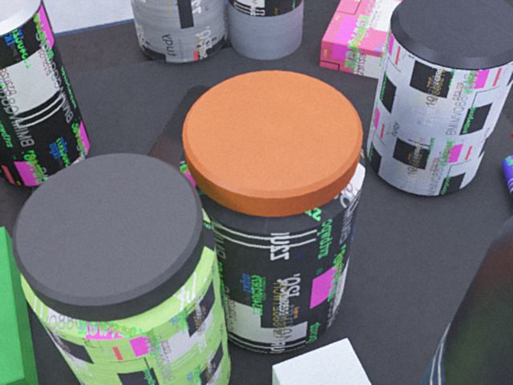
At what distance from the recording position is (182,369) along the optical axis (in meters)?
0.233

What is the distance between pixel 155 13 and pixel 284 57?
109 millimetres

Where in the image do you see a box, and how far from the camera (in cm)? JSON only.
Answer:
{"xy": [357, 37], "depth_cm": 44.9}

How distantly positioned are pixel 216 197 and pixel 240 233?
1.7cm

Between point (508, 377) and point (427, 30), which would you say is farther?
point (427, 30)

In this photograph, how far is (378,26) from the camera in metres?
0.457

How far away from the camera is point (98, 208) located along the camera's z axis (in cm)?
20.7

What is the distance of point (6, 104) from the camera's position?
334mm

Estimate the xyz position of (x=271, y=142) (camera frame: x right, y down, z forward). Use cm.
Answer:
(0.6, -2.0, 23.0)

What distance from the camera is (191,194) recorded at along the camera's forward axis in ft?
0.690

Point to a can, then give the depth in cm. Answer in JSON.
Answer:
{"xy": [440, 92], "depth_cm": 31.3}

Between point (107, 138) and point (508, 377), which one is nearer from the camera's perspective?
point (508, 377)

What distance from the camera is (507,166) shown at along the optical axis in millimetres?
382

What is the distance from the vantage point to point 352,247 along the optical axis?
0.357m

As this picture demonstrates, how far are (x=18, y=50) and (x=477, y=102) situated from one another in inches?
9.79

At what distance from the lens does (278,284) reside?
25.5 centimetres

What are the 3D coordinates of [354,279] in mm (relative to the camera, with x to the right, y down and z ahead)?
(57, 51, 343)

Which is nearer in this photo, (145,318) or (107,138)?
(145,318)

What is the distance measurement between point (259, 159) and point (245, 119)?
0.023 metres
